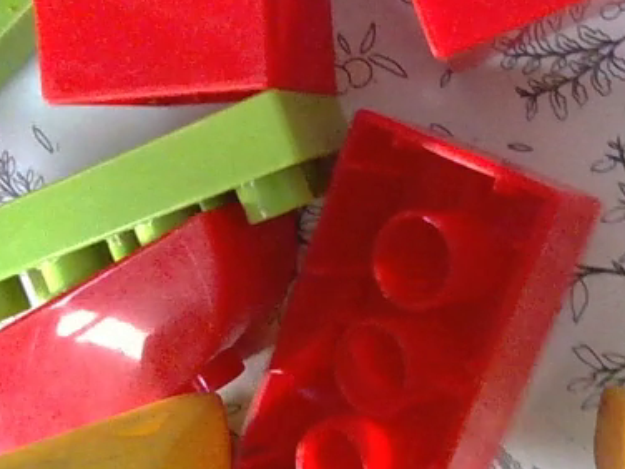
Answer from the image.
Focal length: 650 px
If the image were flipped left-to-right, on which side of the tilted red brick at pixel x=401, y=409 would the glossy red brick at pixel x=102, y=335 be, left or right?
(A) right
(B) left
A
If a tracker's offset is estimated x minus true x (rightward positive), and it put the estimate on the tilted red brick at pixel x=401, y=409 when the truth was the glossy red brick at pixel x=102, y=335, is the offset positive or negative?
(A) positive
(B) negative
A
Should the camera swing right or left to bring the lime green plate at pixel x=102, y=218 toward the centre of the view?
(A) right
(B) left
B
